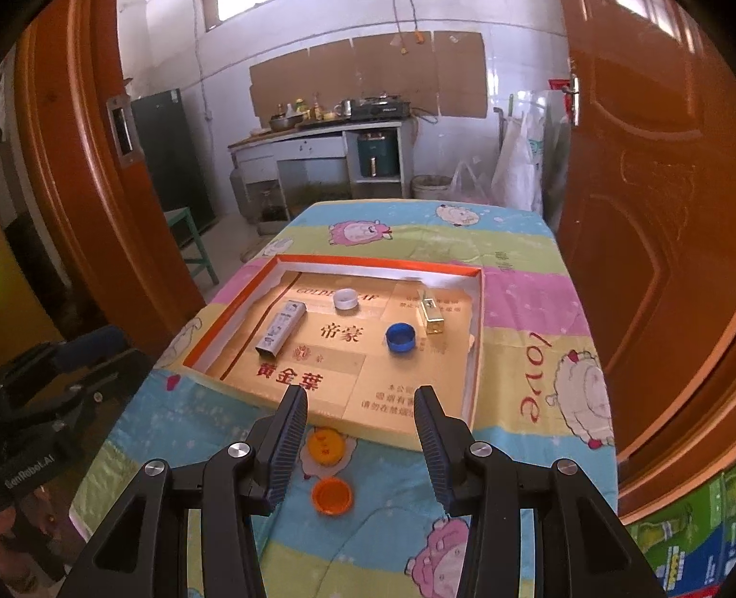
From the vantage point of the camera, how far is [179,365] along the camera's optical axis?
314 millimetres

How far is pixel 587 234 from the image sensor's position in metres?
0.70

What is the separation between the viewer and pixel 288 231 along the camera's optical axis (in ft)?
1.92

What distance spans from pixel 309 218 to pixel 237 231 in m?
2.04

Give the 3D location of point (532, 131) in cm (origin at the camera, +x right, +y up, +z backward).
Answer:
(76.0, 78.5, -105.4)

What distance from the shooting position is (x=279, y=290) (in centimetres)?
41.2

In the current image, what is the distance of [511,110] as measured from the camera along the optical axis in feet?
5.02

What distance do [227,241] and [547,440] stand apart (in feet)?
8.10

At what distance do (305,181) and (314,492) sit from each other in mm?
2163

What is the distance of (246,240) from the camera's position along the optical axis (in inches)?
85.79

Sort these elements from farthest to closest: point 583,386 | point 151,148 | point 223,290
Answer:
point 151,148, point 223,290, point 583,386

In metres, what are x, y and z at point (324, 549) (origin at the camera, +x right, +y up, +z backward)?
(-0.031, -0.182, -0.156)

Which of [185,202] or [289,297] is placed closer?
[289,297]

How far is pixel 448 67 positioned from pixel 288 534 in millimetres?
2252

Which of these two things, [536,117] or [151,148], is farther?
[151,148]

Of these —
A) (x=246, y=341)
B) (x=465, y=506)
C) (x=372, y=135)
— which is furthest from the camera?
(x=372, y=135)

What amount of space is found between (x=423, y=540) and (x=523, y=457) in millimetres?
106

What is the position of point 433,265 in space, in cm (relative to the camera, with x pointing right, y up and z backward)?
(8.2, 4.3, -36.7)

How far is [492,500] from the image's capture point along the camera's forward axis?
2.10 inches

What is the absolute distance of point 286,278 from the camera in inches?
17.24

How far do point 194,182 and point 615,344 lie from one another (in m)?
3.12

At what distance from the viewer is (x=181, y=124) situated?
6.457 feet

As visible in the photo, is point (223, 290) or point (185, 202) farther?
point (185, 202)
